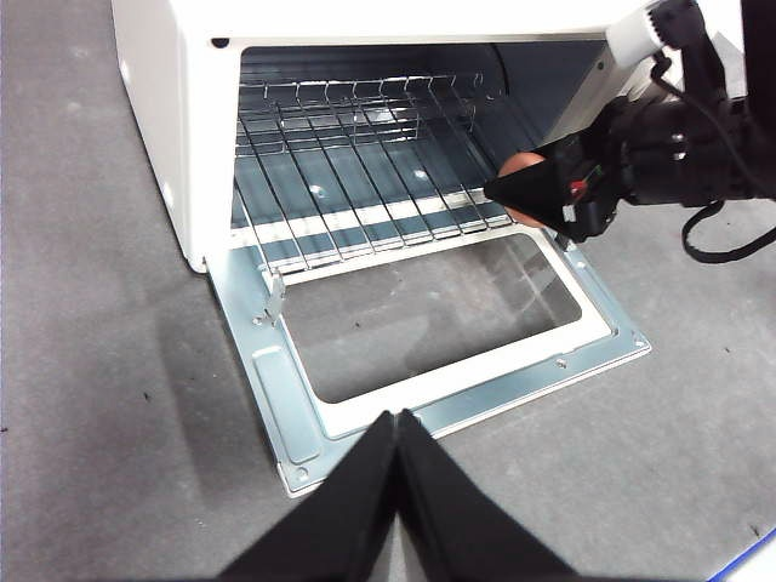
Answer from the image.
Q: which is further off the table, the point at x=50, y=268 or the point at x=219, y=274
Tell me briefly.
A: Of the point at x=50, y=268 and the point at x=219, y=274, the point at x=219, y=274 is higher.
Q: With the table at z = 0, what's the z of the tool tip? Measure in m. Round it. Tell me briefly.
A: The tool tip's height over the table is 0.23 metres.
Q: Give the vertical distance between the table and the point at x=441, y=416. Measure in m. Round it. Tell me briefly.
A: The point at x=441, y=416 is 0.04 metres above the table.
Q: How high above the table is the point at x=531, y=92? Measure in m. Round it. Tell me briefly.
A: The point at x=531, y=92 is 0.11 metres above the table.
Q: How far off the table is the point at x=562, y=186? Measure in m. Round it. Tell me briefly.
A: Measured up from the table, the point at x=562, y=186 is at 0.12 metres.
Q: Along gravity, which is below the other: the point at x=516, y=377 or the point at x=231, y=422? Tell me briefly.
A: The one that's lower is the point at x=231, y=422.
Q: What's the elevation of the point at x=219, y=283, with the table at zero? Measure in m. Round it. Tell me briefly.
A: Measured up from the table, the point at x=219, y=283 is at 0.04 metres.
